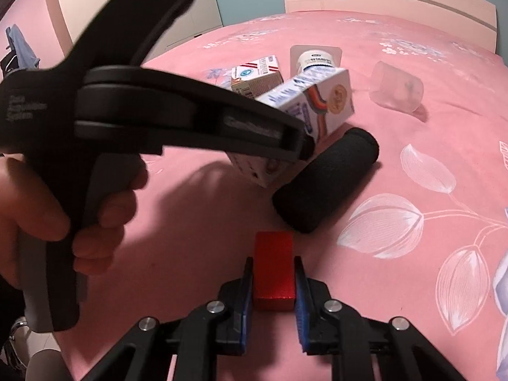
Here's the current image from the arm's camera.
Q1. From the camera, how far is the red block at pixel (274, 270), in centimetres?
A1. 10.4 centimetres.

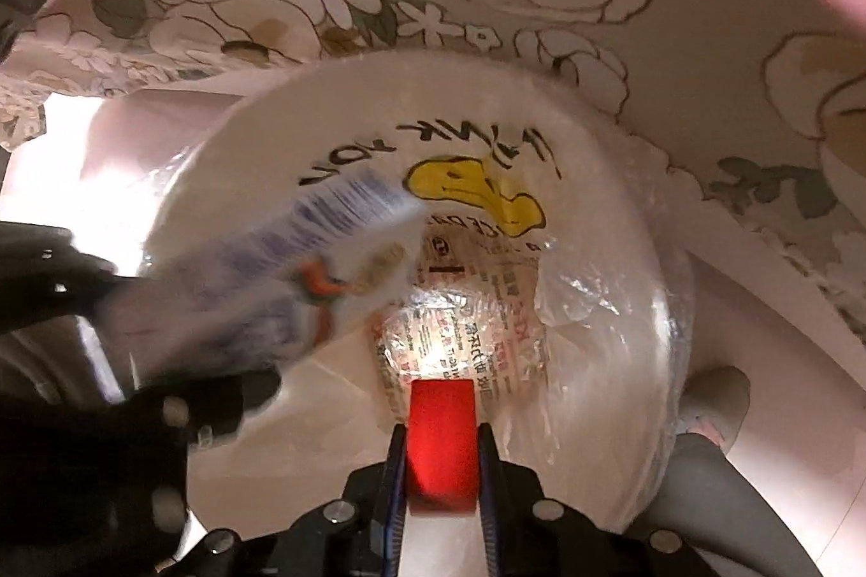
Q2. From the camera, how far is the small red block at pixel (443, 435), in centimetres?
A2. 11.0 centimetres.

